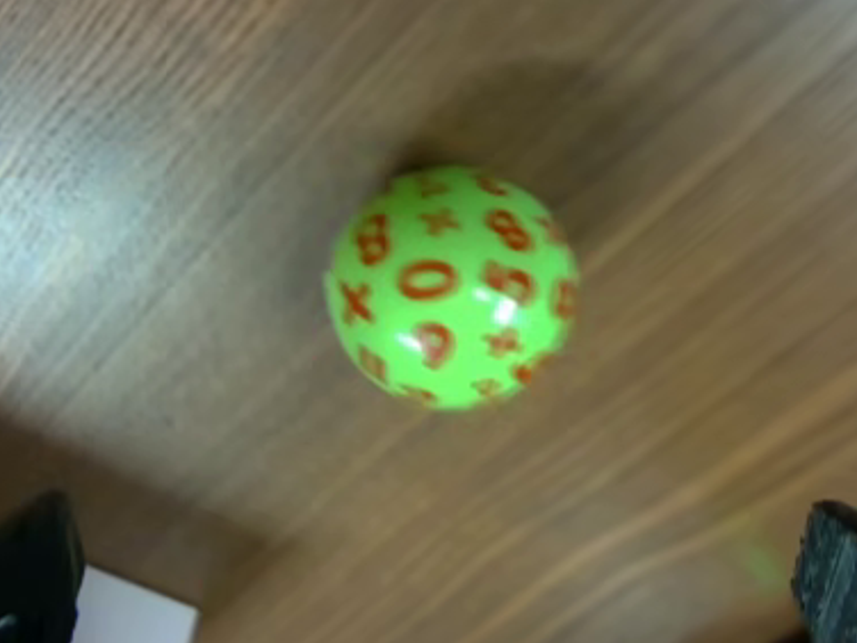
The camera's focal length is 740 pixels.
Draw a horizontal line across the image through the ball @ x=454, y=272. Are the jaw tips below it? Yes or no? Yes
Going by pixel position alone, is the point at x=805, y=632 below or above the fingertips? Below
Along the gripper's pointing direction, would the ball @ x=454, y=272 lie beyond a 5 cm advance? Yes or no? Yes
